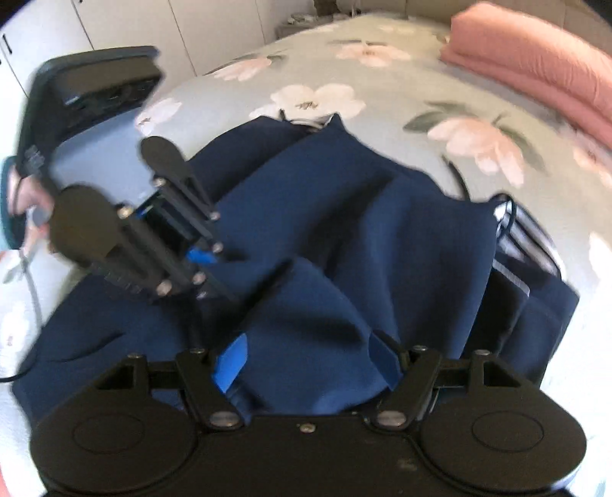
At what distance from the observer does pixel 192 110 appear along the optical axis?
21.23 inches

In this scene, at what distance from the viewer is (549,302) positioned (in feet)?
0.70

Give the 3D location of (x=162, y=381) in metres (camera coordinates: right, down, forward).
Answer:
(-0.049, 0.038, 0.079)

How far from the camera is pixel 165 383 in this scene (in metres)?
0.08

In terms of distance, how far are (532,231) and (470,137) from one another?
0.23 metres

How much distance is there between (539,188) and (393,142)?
25.5 cm

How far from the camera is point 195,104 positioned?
1.818ft

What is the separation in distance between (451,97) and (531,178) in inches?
10.15

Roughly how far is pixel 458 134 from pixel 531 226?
0.23 m

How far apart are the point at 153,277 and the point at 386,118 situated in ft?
1.47

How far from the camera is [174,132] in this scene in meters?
0.50

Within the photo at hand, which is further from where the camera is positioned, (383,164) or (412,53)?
(412,53)

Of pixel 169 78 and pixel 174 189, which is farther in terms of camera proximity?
pixel 169 78

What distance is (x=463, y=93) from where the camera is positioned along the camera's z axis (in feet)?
1.57

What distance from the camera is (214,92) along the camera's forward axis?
0.57 meters

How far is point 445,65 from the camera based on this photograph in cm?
56.2

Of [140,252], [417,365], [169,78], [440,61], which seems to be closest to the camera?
[417,365]

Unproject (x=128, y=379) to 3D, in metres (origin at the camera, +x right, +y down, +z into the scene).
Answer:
(-0.059, 0.037, 0.073)

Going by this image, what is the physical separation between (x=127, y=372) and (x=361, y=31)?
113.1 cm

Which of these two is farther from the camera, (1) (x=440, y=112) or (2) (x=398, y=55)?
(2) (x=398, y=55)

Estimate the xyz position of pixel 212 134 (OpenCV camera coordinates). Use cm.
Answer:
(-18.1, -24.6, 46.8)

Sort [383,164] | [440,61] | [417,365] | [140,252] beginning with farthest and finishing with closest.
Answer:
[440,61] > [383,164] > [140,252] > [417,365]

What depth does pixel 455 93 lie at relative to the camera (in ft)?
1.57
